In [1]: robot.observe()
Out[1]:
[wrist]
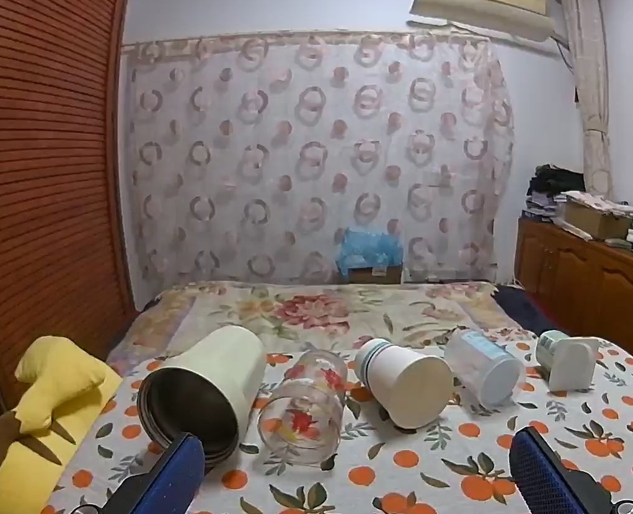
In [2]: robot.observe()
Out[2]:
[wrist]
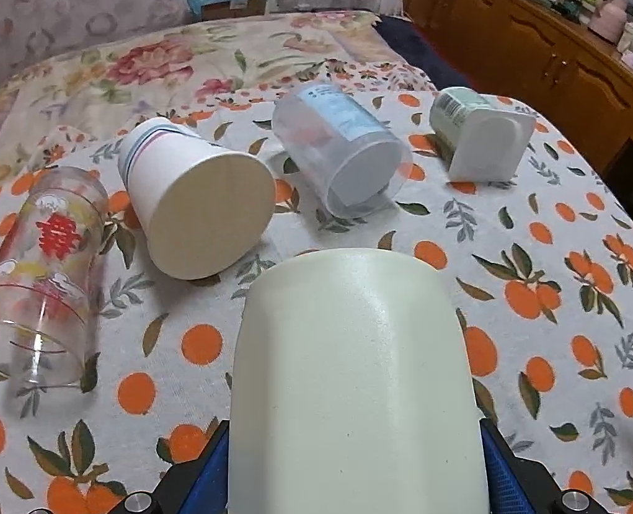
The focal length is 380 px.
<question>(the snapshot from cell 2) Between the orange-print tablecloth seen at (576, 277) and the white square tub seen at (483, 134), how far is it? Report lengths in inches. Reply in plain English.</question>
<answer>Straight-line distance, the white square tub seen at (483, 134) to the orange-print tablecloth seen at (576, 277): 4.7 inches.</answer>
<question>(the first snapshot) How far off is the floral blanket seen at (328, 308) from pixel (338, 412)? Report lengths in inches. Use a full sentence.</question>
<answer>The Euclidean distance from pixel (338, 412) to the floral blanket seen at (328, 308) measures 42.1 inches.</answer>
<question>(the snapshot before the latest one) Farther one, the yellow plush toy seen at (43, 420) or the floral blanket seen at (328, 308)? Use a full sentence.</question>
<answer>Seen from the camera, of the yellow plush toy seen at (43, 420) and the floral blanket seen at (328, 308) the further one is the floral blanket.</answer>
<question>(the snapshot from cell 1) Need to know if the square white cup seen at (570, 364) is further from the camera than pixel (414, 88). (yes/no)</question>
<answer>no</answer>
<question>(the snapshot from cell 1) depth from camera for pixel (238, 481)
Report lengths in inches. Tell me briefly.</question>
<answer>Looking through the camera, pixel (238, 481) is about 10.0 inches away.</answer>
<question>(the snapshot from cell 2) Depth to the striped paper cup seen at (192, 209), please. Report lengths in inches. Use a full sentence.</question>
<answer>The striped paper cup seen at (192, 209) lies at roughly 6.5 inches from the camera.</answer>
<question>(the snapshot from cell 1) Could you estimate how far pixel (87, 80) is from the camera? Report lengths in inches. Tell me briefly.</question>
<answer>Pixel (87, 80) lies at roughly 37.8 inches from the camera.</answer>
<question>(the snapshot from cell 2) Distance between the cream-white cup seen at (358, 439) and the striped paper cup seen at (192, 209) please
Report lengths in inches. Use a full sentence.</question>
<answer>In the real scene, the cream-white cup seen at (358, 439) and the striped paper cup seen at (192, 209) are separated by 5.0 inches, point to point.</answer>
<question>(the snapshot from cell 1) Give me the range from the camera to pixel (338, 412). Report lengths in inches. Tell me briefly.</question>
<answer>The camera sees pixel (338, 412) at a depth of 10.9 inches.</answer>
